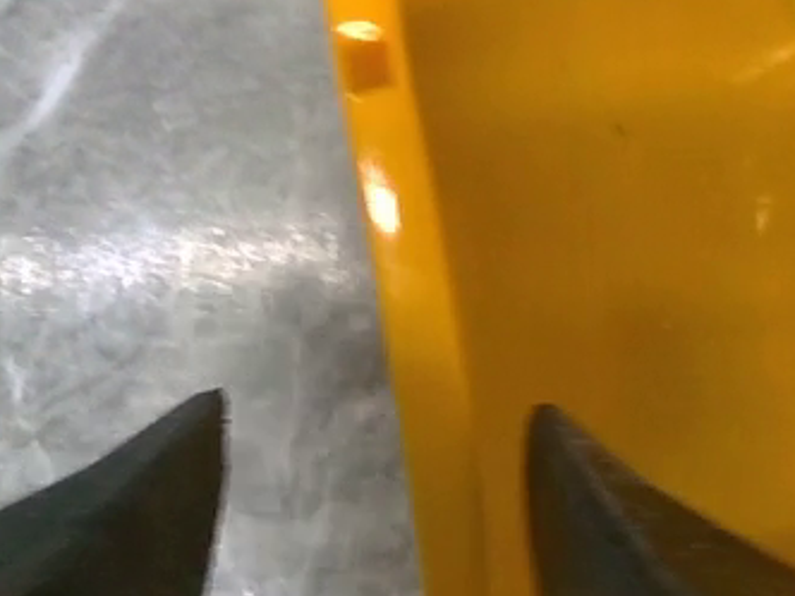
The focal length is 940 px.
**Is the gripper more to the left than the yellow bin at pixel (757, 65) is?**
Yep.

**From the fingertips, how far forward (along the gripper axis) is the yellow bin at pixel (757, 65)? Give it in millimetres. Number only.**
93

